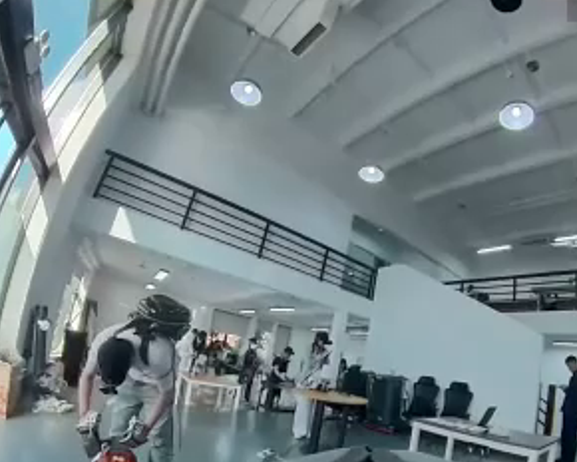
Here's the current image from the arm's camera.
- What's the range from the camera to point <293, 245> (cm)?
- 634.8 centimeters
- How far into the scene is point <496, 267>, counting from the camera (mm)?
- 8168 millimeters
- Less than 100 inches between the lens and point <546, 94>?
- no
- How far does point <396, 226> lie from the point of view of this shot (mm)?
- 7925 millimeters
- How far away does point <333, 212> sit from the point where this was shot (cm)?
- 718.7 centimeters
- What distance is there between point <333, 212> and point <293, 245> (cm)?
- 148.4 centimeters
